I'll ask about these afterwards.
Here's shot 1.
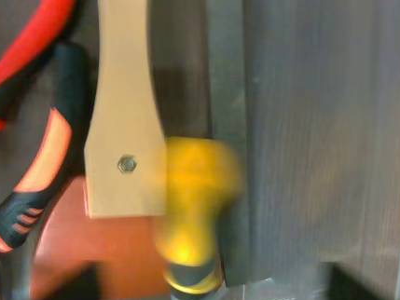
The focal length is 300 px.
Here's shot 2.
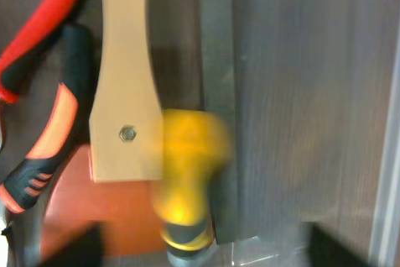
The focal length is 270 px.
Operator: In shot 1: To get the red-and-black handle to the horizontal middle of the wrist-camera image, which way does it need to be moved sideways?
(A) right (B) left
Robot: (A) right
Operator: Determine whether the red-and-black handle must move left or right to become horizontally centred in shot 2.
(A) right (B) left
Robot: (A) right
